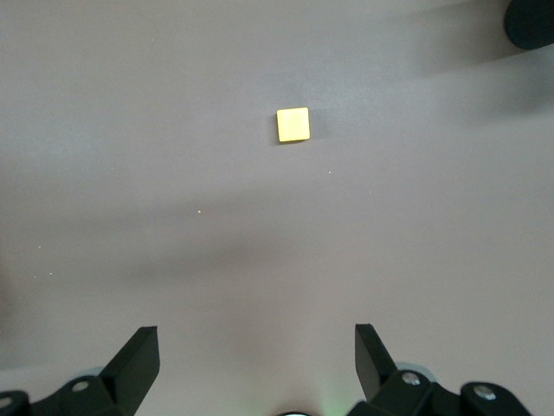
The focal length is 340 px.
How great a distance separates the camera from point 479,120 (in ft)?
1.886

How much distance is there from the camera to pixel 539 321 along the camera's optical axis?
647 millimetres

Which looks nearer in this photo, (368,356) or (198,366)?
(368,356)

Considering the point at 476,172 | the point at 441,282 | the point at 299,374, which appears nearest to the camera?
the point at 476,172

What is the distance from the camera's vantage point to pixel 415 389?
0.325 feet

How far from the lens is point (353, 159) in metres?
0.589

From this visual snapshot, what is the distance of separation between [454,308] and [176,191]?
1.872ft

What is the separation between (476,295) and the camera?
2.090 ft

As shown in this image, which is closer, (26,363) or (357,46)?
(357,46)

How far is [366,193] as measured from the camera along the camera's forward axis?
601mm

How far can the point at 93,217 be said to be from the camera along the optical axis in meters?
0.613

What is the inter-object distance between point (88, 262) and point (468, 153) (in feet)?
2.372

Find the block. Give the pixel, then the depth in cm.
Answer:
(293, 124), 53.1 cm

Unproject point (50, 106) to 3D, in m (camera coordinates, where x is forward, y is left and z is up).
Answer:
(0.575, 0.396, 0.179)

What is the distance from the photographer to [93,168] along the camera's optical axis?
0.595m

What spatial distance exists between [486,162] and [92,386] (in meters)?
0.661

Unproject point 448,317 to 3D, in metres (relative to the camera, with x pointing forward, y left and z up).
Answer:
(0.646, -0.330, -0.210)

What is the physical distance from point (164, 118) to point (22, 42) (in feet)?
0.855
